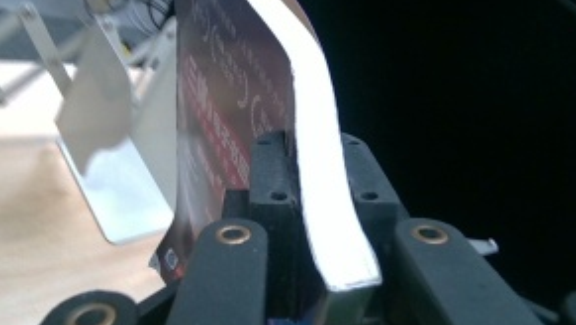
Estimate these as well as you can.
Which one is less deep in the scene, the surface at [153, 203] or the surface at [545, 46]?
the surface at [153, 203]
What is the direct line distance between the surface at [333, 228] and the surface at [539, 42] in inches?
around 47.1 inches
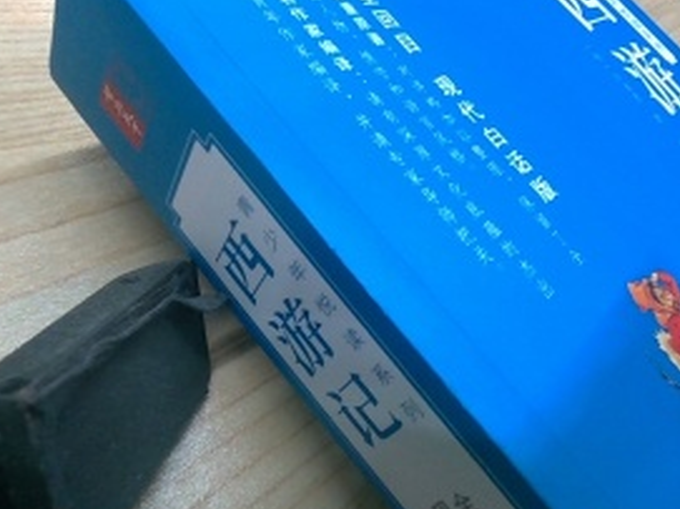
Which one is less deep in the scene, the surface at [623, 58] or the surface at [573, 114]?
the surface at [573, 114]
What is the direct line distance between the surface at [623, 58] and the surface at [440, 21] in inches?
around 2.9 inches
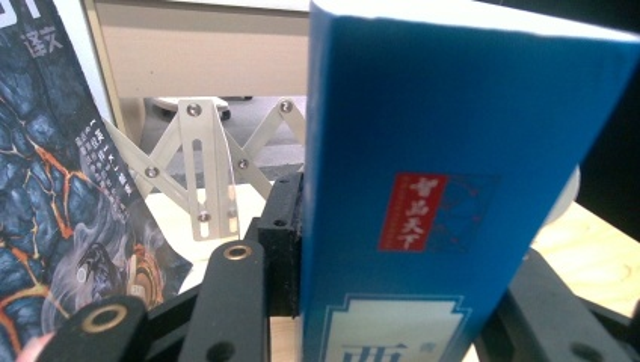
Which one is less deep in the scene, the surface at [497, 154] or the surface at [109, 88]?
the surface at [497, 154]
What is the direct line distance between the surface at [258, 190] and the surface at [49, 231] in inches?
around 6.4 inches
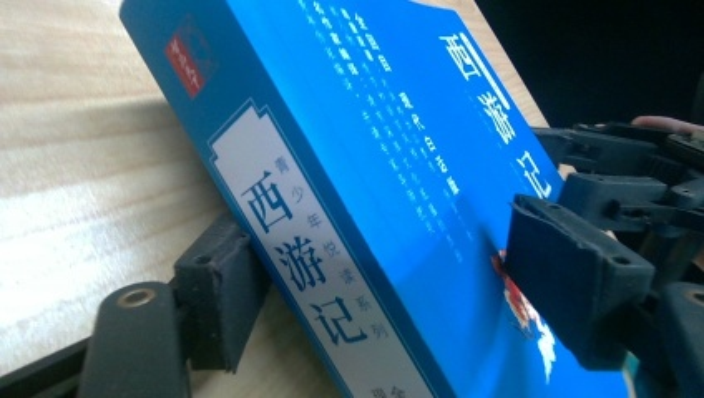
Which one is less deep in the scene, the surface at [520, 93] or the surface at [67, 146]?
the surface at [67, 146]
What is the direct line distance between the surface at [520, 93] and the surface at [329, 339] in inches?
around 16.4 inches
